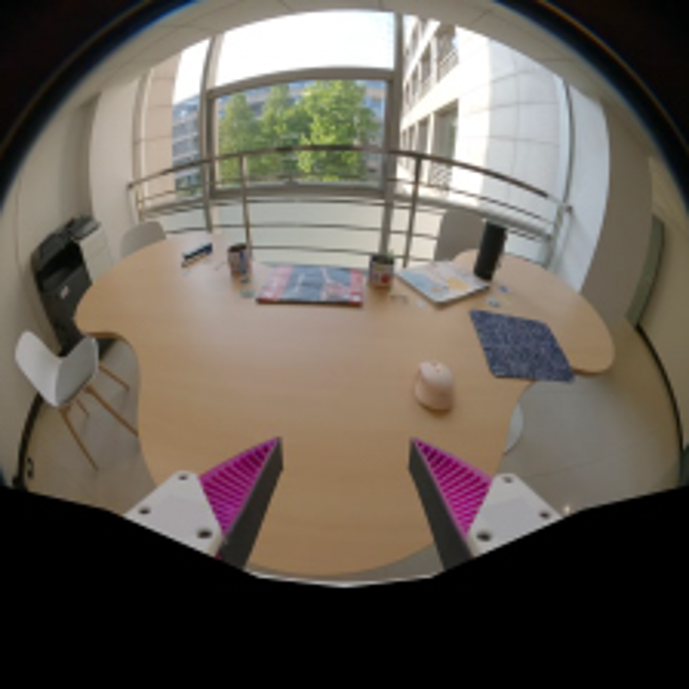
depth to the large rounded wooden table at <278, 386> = 0.49 m.
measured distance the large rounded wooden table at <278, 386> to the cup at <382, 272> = 0.42 m.
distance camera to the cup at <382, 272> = 0.71 m.
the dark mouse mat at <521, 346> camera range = 0.60 m.
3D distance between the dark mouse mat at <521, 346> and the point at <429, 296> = 0.29 m.
